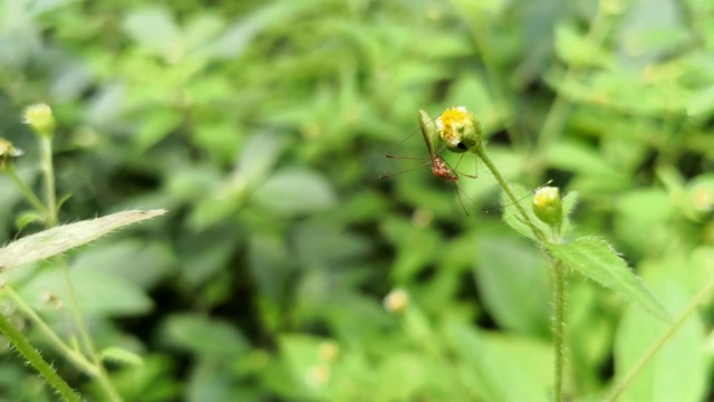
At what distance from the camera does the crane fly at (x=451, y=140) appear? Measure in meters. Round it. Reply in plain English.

From the viewpoint of this photo, the crane fly at (x=451, y=140) is 0.14 m away.

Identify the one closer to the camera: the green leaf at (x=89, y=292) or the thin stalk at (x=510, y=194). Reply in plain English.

Of the green leaf at (x=89, y=292) and the thin stalk at (x=510, y=194), nearest the camera position is the thin stalk.

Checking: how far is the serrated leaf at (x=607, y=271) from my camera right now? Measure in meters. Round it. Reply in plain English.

Relative to the camera, the serrated leaf at (x=607, y=271) sits at a depth of 0.14 m.

